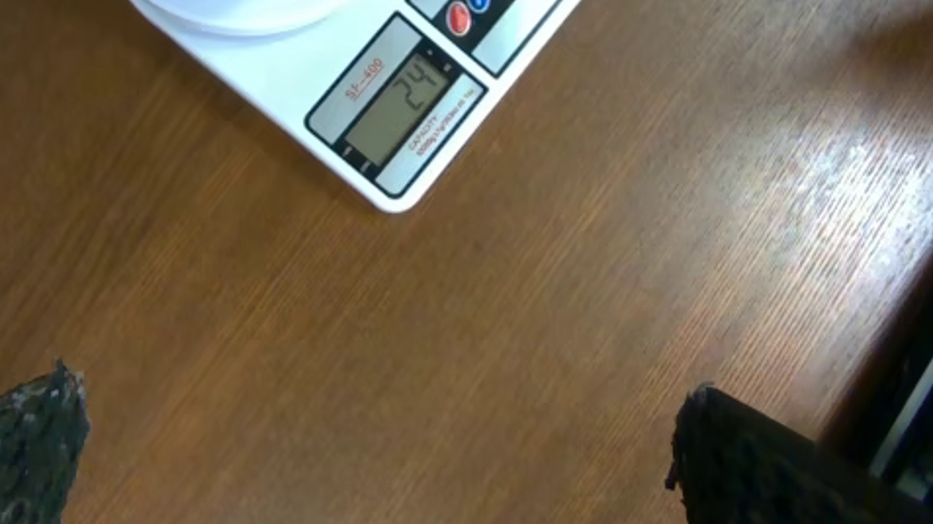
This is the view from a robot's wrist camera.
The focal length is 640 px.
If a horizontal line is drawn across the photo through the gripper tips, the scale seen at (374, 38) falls above it.
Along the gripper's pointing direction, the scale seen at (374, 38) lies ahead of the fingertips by 220 mm.
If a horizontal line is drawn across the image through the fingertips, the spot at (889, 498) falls below it.
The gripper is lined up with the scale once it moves 7 mm to the left and 9 mm up.
